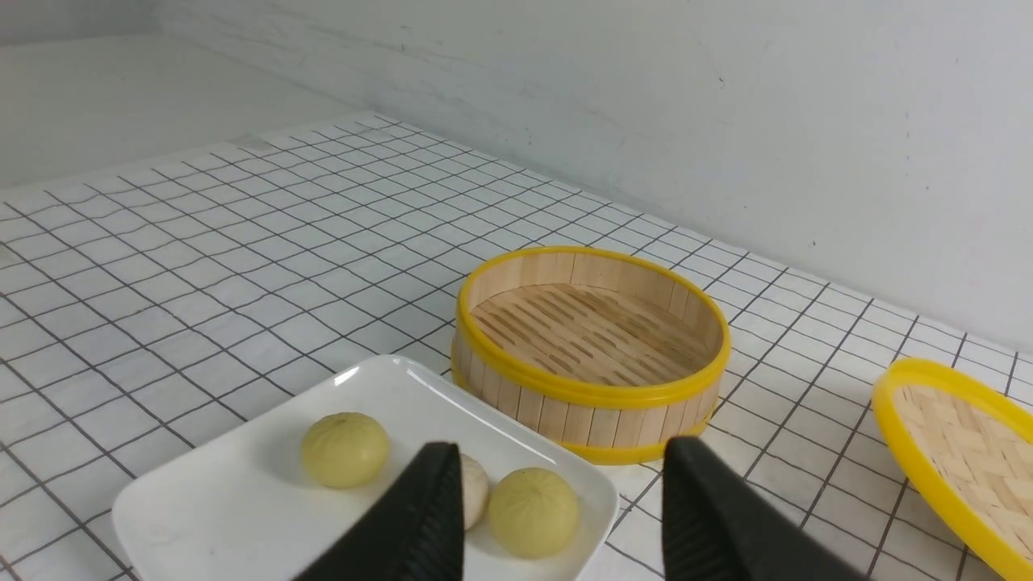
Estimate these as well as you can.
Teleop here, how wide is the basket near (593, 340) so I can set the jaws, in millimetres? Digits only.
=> 223
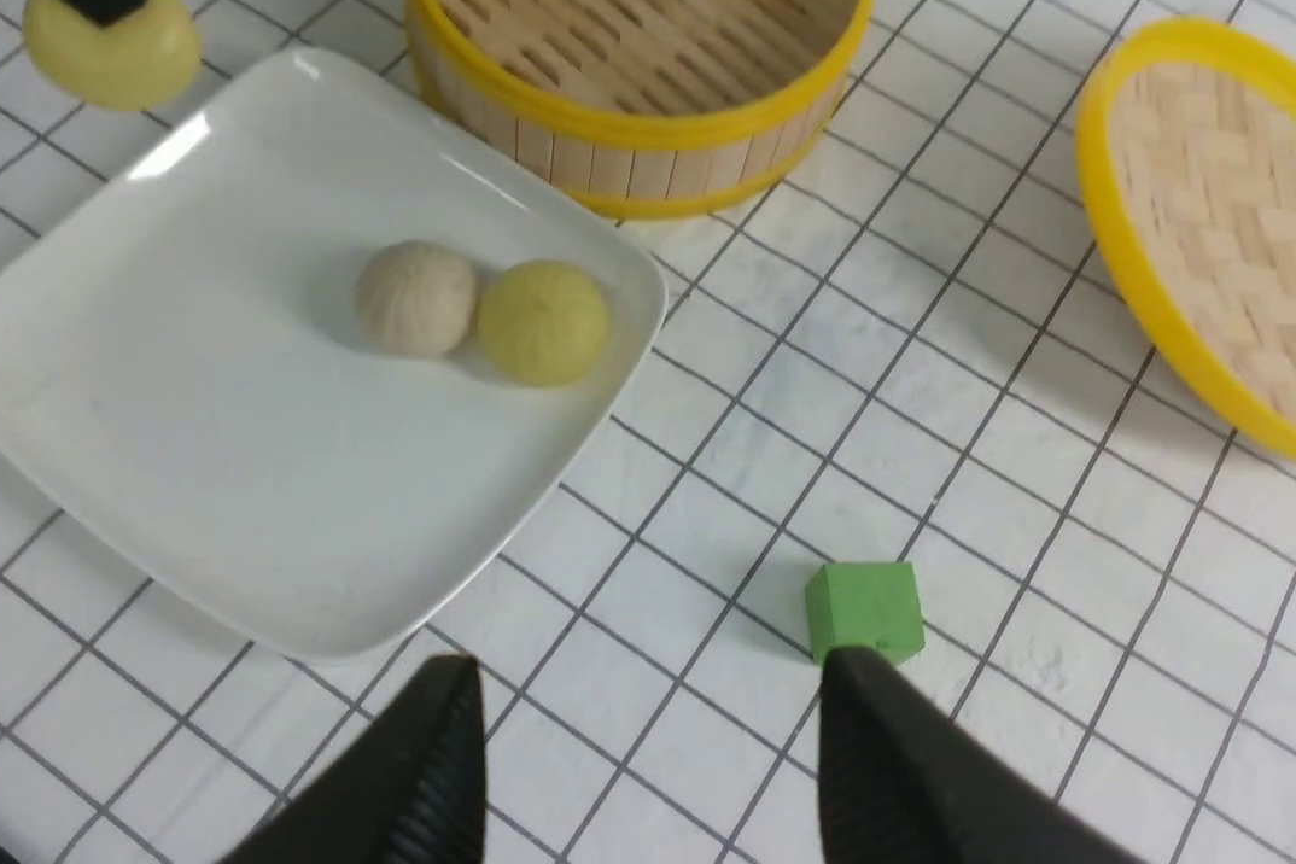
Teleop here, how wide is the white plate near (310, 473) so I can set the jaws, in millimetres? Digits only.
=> 241
